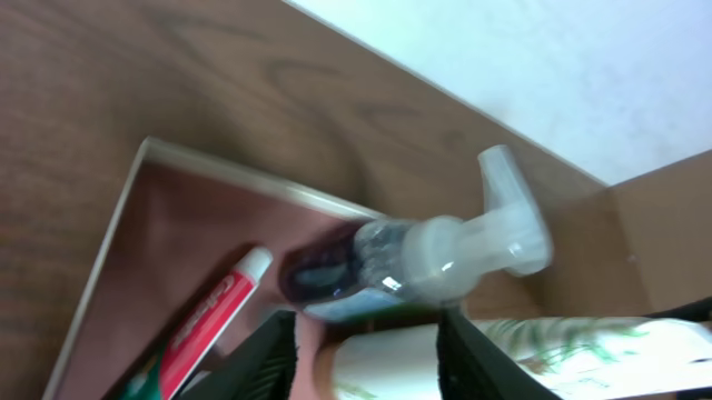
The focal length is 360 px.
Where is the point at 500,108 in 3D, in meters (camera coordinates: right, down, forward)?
(0.211, -0.139, 0.539)

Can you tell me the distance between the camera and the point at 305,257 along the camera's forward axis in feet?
0.789

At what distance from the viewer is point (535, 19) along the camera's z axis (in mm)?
402

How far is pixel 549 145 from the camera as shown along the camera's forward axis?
632 millimetres

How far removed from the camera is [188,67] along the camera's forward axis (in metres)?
0.279

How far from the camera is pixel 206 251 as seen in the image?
0.233 meters

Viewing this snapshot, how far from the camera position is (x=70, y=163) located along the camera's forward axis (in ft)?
0.683

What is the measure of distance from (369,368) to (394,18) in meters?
0.357

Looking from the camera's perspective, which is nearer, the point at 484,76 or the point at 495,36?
the point at 495,36

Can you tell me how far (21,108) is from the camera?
0.204 m

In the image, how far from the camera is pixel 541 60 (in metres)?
0.456

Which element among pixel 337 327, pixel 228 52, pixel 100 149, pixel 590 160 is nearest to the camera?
pixel 100 149

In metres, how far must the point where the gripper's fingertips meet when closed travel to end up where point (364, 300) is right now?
0.105

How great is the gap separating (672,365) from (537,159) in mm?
564

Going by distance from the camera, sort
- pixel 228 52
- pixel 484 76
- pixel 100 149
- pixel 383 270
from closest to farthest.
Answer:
1. pixel 383 270
2. pixel 100 149
3. pixel 228 52
4. pixel 484 76

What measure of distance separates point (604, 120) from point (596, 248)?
21.8 centimetres

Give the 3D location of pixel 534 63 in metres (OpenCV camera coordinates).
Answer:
(0.226, -0.177, 0.461)

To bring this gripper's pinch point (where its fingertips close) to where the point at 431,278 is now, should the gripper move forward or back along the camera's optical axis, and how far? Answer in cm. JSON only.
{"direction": "forward", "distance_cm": 8.4}

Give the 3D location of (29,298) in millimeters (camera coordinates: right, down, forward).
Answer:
(-162, 48, 176)

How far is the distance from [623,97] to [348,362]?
0.558 metres

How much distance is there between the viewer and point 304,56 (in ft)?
1.190

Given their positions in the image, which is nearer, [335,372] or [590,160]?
[335,372]

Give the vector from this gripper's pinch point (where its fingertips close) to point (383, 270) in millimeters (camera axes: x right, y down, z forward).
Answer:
(13, 2, 90)

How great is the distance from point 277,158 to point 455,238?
0.579 feet

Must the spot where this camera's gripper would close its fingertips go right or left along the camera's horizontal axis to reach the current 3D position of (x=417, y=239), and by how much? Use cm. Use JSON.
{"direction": "right", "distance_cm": 3.0}

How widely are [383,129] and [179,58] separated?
204mm

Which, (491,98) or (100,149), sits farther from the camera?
(491,98)
